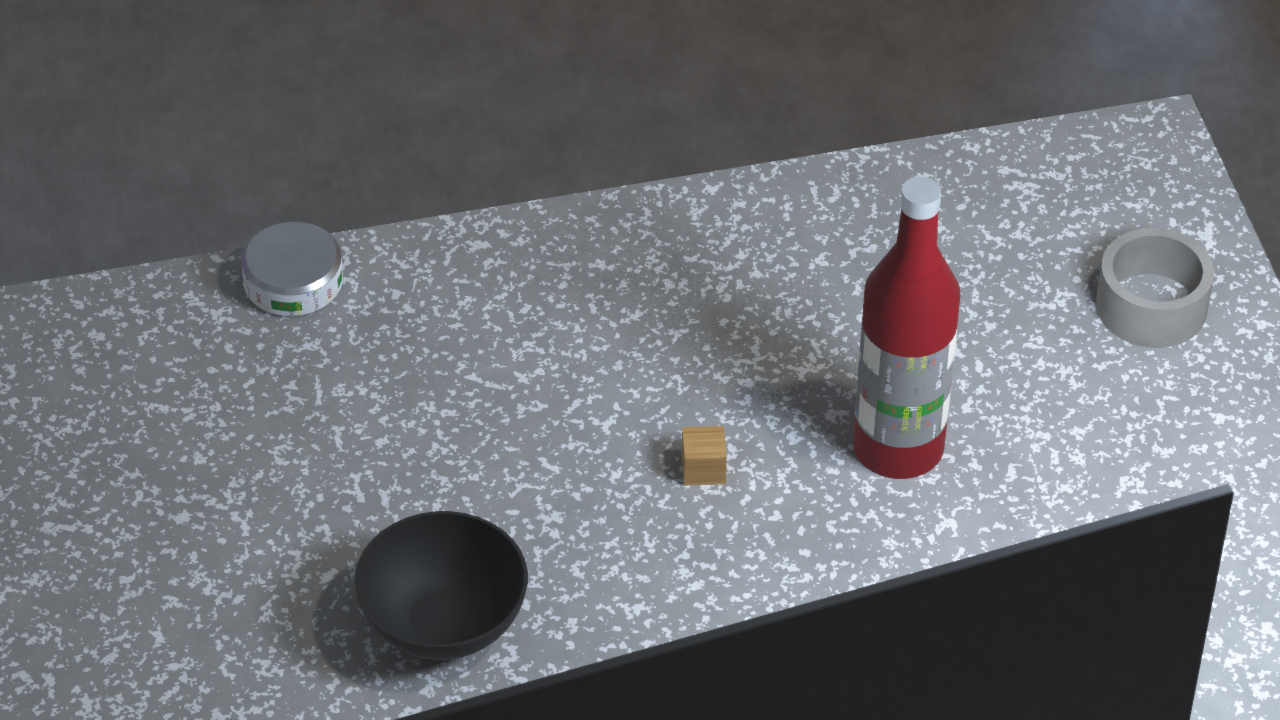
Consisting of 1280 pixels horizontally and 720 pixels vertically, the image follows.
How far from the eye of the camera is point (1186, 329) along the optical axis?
3.253 meters

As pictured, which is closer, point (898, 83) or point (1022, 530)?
point (1022, 530)

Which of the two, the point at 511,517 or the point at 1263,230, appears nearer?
the point at 511,517

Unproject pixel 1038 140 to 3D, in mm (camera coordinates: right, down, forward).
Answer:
(354, -195, 3424)

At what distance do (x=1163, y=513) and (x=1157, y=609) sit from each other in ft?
0.350

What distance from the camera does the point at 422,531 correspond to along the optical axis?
307.2 cm

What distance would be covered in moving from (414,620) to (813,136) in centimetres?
156.9

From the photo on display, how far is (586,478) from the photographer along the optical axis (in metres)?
3.160

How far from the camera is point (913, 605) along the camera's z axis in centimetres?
251.9

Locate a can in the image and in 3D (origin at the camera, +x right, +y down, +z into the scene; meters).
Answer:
(292, 269), at (-0.294, -0.077, 3.265)

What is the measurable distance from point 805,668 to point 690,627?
53.6cm

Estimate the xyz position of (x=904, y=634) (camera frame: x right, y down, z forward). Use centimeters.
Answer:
(17.4, 18.1, 253.9)

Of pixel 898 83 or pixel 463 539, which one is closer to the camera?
pixel 463 539

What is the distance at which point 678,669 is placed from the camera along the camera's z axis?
97.58 inches

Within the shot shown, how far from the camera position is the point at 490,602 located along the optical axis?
3064 millimetres

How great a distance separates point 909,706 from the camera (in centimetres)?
260.4

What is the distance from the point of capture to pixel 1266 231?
4.409 meters

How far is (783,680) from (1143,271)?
0.902 metres

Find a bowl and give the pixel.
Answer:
(441, 584)
